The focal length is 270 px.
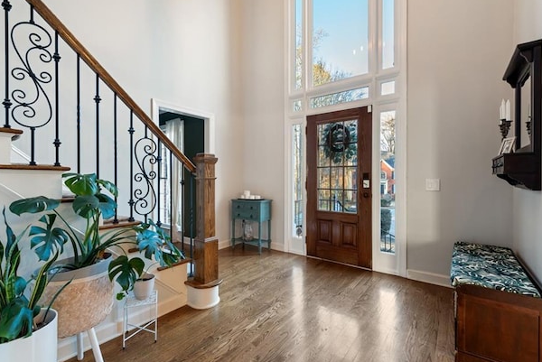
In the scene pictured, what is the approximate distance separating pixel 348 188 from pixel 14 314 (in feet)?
11.0

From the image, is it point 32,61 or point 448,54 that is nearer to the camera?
point 32,61

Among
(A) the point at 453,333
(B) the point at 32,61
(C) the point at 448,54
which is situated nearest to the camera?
(A) the point at 453,333

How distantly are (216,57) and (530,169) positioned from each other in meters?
4.08

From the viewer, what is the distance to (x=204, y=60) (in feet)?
13.5

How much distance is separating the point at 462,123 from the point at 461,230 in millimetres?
1127

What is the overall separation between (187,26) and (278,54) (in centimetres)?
140

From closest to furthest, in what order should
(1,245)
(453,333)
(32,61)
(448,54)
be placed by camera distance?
(1,245) < (453,333) < (32,61) < (448,54)

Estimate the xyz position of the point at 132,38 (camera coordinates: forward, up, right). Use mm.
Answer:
(3227, 1721, -1679)

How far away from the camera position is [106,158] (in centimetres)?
299

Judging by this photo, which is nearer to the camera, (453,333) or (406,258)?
(453,333)

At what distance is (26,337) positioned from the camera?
1005mm

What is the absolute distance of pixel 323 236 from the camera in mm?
3844

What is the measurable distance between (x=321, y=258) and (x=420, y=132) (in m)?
2.07

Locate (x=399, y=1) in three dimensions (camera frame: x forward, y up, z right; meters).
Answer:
(3.19, 2.09, 1.49)

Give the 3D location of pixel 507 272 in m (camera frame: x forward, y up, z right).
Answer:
(1.92, -0.64, 1.65)

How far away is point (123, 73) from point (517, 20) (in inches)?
159

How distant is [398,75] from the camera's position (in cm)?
323

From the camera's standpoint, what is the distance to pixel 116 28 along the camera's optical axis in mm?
3084

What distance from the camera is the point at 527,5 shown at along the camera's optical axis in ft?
7.06

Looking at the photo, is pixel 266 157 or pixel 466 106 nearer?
pixel 466 106

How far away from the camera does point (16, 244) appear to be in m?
1.15

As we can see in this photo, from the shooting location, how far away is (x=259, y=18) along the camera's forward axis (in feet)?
14.7
